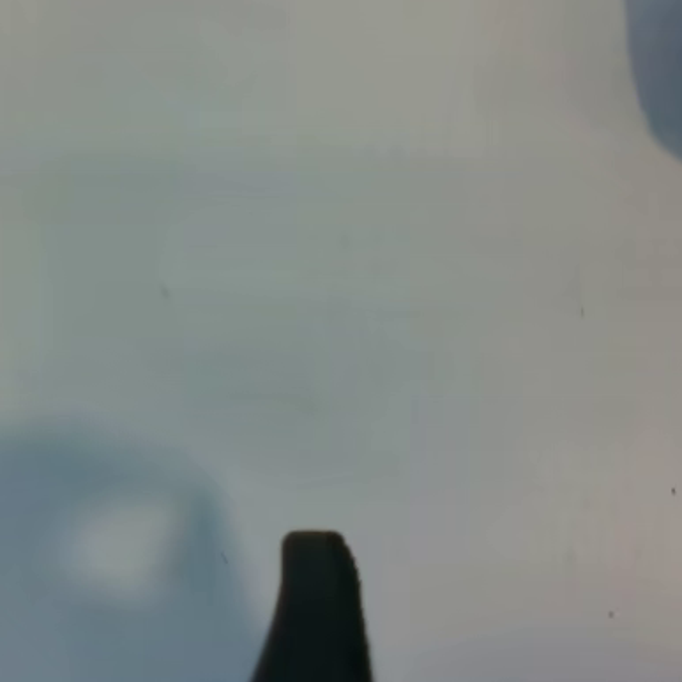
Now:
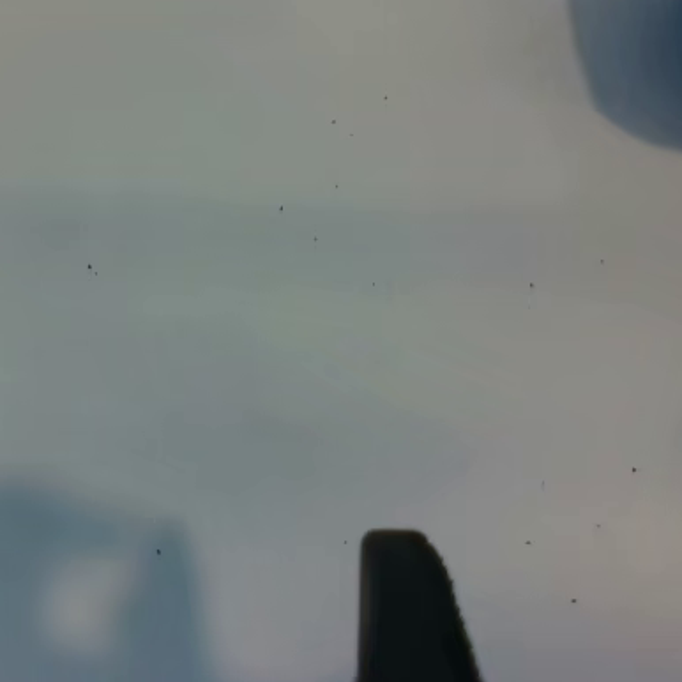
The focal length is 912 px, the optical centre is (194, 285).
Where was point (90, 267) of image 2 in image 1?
[152, 303]
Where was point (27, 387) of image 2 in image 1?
[96, 416]
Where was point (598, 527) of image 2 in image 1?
[619, 554]
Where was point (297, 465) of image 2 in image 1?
[341, 491]
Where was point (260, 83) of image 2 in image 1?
[310, 125]
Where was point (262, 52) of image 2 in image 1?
[312, 93]
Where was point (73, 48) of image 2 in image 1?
[136, 92]
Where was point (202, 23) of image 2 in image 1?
[256, 65]
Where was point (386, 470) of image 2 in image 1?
[422, 498]
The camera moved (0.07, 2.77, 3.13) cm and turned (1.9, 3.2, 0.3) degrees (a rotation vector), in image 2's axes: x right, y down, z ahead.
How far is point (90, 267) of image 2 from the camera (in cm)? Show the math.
Match in image 1: (152, 303)
Lens distortion: small
With the camera's turn undone = (152, 303) rotated by (-1.9, -3.2, -0.3) degrees = (101, 334)
Shift in y = 334 - 267 = 67 px
Pixels from centre = 334 - 285 = 49 px
Depth = (focal length × move down - pixels from centre × move ahead) / shift = (912 × 2.77 - 49 × 3.13) / 67 = (2526.24 - 153.37) / 67 = 2372.87 / 67 = 35.4 cm
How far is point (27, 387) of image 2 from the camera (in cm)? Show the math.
Match in image 1: (96, 416)
Lens distortion: small
With the camera's turn undone = (96, 416) rotated by (-1.9, -3.2, -0.3) degrees = (44, 449)
Shift in y = 449 - 387 = 62 px
Pixels from centre = 449 - 285 = 164 px
Depth = (focal length × move down - pixels from centre × move ahead) / shift = (912 × 2.77 - 164 × 3.13) / 62 = (2526.24 - 513.32) / 62 = 2012.92 / 62 = 32.5 cm
